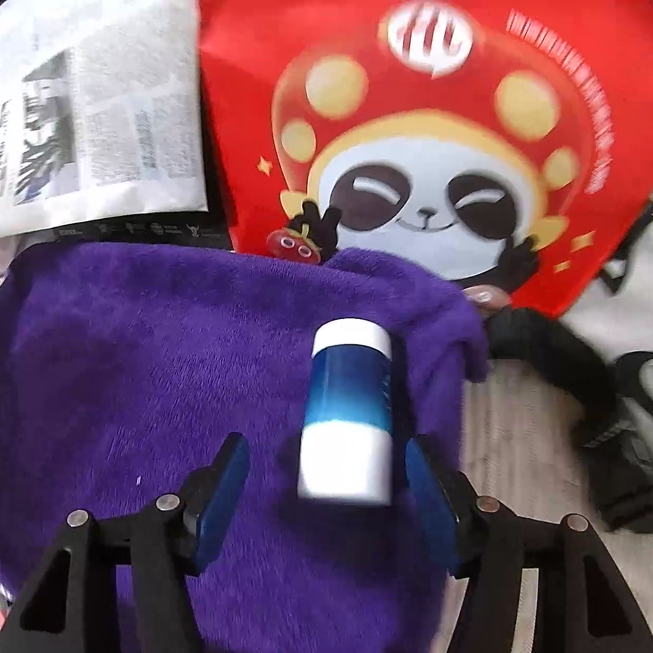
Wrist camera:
[INFO] farther target (the blue-and-white cylindrical plastic bottle at pixel <345, 439>, the purple towel at pixel <117, 363>): the purple towel
[INFO] width of the blue-and-white cylindrical plastic bottle at pixel <345, 439>: 3.3 cm
